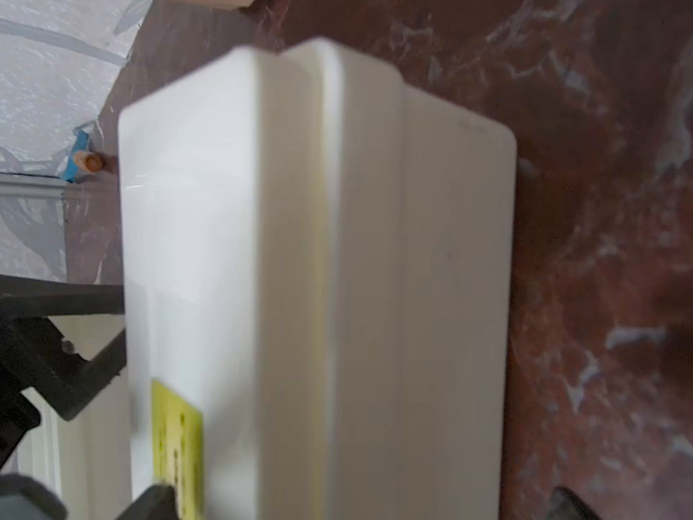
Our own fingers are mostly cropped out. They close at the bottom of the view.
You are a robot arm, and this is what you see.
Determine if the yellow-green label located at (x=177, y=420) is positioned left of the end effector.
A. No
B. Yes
B. Yes
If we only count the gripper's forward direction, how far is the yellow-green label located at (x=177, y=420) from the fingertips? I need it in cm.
1.6 centimeters
